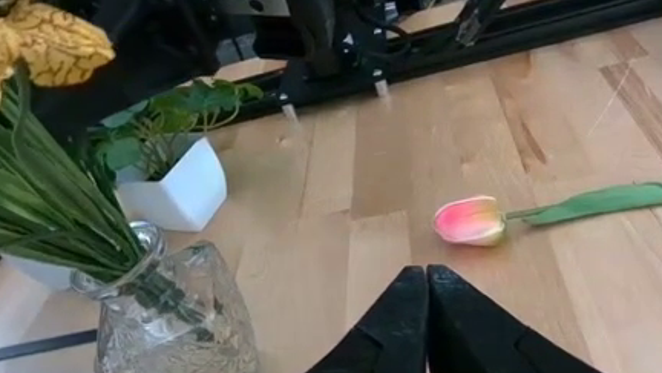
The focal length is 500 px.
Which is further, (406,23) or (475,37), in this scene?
(406,23)

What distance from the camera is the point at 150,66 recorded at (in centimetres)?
21.3

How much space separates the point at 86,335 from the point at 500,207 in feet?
1.12

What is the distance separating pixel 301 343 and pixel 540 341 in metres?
0.28

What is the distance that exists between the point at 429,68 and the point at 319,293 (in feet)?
0.99

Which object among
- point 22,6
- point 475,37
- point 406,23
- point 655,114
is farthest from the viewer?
point 406,23

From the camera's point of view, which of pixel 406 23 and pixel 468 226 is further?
pixel 406 23

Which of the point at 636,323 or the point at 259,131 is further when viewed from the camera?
the point at 259,131

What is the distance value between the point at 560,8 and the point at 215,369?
20.05 inches

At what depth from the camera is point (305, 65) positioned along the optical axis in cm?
58.2

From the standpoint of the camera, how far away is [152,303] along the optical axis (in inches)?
9.65

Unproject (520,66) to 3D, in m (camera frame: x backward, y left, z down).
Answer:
(-0.505, -0.196, -0.124)

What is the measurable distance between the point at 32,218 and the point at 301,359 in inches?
7.40

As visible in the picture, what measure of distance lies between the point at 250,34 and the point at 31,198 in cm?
11.6

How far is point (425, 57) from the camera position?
0.54 m

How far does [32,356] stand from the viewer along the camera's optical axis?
409 millimetres

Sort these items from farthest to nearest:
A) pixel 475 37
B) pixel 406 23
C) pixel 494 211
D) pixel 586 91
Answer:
pixel 406 23
pixel 475 37
pixel 586 91
pixel 494 211

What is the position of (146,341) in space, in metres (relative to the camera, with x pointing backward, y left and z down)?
(-0.245, 0.090, 0.076)

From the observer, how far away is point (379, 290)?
0.34 m

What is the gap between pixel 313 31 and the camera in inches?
8.65

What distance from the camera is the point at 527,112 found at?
44.1 centimetres

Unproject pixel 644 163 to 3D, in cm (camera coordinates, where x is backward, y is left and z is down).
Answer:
(-35.0, -23.2, -1.7)

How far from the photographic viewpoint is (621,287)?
0.28 m
